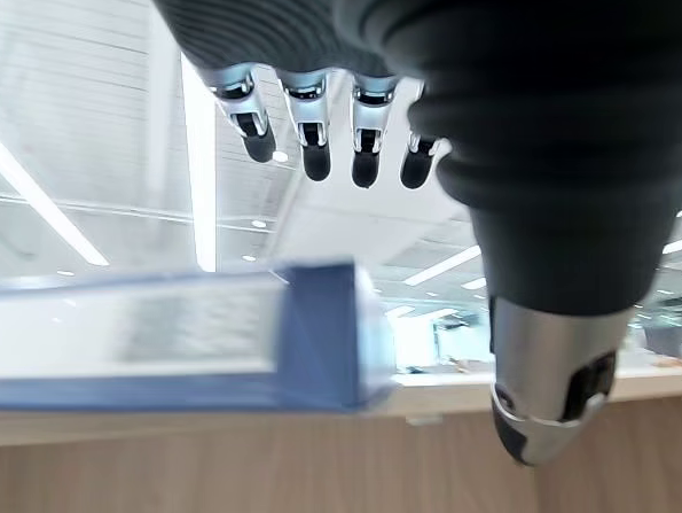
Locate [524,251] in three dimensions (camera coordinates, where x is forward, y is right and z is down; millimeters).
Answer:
(64, 32, -1)

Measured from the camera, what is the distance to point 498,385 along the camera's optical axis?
0.281 feet

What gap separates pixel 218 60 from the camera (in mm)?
85

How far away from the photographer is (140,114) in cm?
167.3

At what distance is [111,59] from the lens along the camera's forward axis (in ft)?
4.767

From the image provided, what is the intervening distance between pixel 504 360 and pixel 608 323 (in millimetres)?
21

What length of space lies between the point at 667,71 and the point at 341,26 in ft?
0.165

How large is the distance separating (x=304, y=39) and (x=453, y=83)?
0.114ft

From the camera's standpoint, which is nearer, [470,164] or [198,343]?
[470,164]

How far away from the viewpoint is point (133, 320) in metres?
0.174

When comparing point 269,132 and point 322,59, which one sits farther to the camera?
point 269,132

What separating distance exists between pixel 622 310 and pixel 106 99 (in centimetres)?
199.6

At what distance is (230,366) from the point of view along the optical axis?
0.163m

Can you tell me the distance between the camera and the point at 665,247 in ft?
0.209

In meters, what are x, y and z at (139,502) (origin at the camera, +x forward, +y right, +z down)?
(0.352, -0.201, 0.245)

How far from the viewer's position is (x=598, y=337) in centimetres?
7.0

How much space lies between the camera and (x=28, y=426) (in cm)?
14.4

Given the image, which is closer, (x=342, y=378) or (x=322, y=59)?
(x=322, y=59)

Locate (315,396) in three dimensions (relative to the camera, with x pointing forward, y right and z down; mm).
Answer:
(155, -11, 61)
